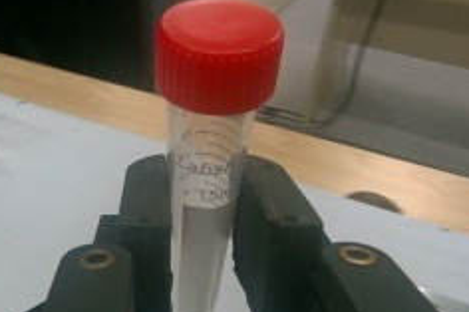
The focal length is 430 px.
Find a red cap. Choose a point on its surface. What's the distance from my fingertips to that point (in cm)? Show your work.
Where the fingertips would meet: pixel (204, 221), depth ≈ 11.2 cm
Red cap: pixel (219, 32), depth ≈ 6.1 cm
Forward = object depth − fingertip depth = 6.1 − 11.2 = -5.1 cm
Right of the fingertips ≈ -0.2 cm
Down from the fingertips ≈ -3.0 cm
Total distance = √(forward² + right² + down²) = √((-5.1)² + (-0.2)² + (-3.0)²) = 5.9 cm
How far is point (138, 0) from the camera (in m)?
1.411
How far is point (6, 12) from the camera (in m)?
1.433
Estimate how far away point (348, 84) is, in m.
1.653
